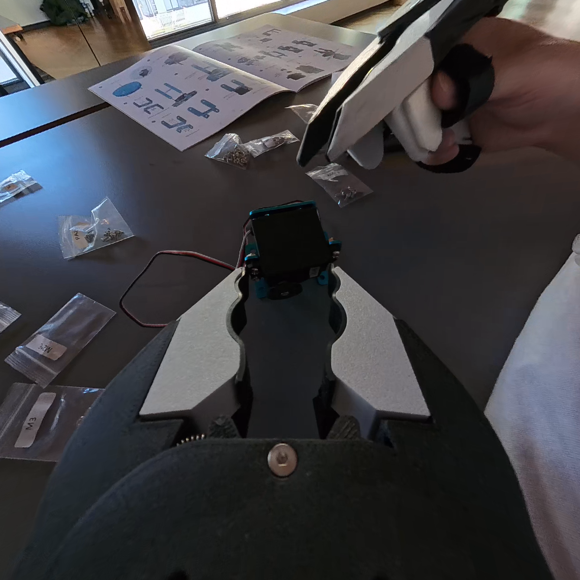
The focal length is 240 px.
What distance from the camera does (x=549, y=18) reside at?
3.130 metres

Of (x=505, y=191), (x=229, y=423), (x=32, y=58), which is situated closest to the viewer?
(x=229, y=423)

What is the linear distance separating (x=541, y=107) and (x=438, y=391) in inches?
8.18

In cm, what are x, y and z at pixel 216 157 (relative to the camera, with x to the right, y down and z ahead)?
(-8.7, -15.6, 28.6)

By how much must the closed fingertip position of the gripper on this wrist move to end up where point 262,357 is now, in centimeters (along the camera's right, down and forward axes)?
(-1.8, 6.1, 1.4)

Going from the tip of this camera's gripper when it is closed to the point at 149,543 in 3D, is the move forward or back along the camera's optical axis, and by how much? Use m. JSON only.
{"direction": "back", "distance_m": 0.113}

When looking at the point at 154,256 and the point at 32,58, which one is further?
the point at 32,58

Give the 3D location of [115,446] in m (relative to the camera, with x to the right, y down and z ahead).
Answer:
(-0.040, 0.036, 0.056)

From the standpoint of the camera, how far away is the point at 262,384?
15.7 cm

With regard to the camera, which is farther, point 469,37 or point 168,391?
point 469,37

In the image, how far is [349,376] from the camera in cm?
7.1

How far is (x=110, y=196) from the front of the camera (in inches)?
10.22

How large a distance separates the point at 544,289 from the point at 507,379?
9.6cm

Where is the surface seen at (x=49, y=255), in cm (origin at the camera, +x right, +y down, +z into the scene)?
(-21.8, -3.1, 22.0)

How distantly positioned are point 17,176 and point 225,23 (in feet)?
13.839

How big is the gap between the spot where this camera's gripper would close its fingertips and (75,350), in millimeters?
163

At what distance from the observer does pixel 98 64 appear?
3.000 meters

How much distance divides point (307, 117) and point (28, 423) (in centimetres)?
38.9

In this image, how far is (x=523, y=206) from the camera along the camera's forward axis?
0.755ft

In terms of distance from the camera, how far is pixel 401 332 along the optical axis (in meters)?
0.087

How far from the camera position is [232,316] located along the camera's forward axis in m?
0.097

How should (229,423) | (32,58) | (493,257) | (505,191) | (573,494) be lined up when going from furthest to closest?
1. (32,58)
2. (505,191)
3. (493,257)
4. (573,494)
5. (229,423)

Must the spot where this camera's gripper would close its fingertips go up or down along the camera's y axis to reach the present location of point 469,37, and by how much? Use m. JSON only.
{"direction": "up", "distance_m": 0.133}

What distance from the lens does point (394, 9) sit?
383.7cm

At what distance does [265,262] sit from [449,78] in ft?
0.456

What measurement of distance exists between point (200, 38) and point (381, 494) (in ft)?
2.530

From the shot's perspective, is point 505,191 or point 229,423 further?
point 505,191
